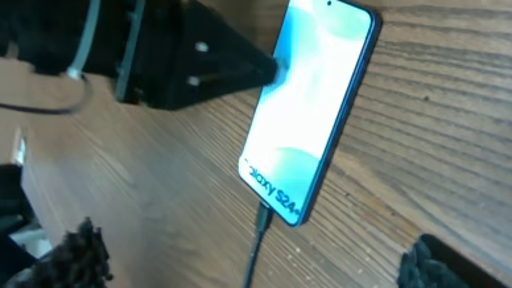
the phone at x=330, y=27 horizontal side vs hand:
right
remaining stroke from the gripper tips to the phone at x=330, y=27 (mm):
197
